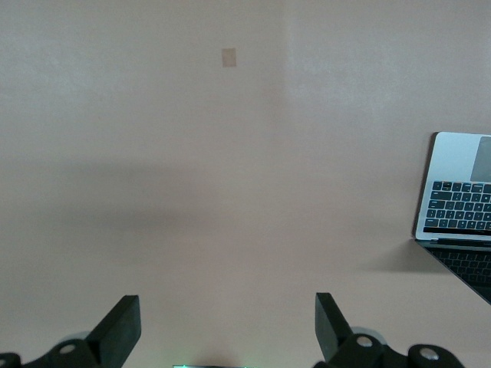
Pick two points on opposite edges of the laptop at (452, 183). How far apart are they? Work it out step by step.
Actual span ~ 24.7 cm
Endpoints: (452, 133), (452, 271)
Span in the image = 271 - 133 = 138 px
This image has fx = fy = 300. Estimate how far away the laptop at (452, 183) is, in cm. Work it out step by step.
Depth = focal length * actual span / span in the image = 300 * 24.7 / 138 = 53.7 cm
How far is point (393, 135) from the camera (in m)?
0.54
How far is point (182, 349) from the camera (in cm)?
64.0
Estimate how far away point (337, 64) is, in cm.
51.2
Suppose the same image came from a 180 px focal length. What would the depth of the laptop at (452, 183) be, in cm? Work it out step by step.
Depth = focal length * actual span / span in the image = 180 * 24.7 / 138 = 32.2 cm
